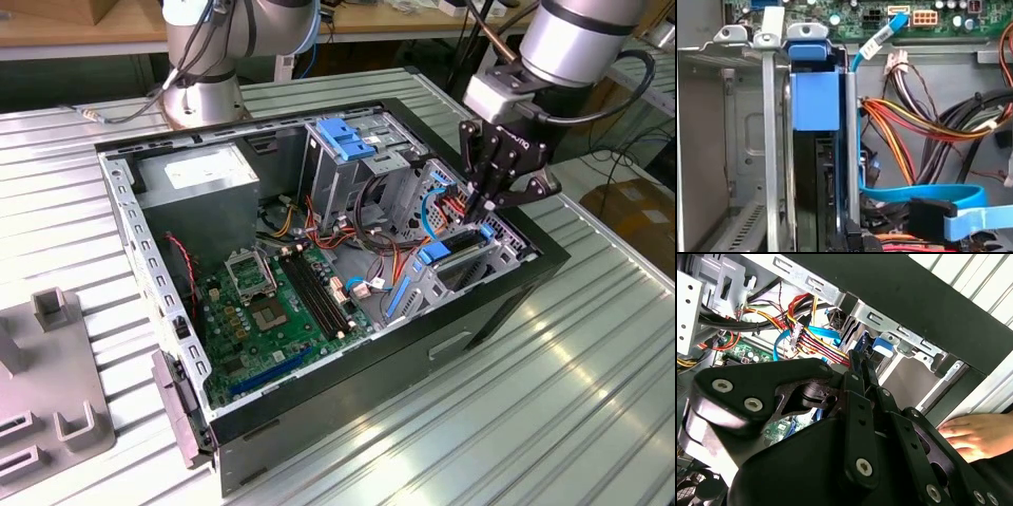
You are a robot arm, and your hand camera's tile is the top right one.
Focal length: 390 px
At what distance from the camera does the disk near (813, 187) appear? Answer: 18.4cm.
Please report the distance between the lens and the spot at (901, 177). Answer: 33.6cm.
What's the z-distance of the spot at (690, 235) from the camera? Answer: 22.1cm.
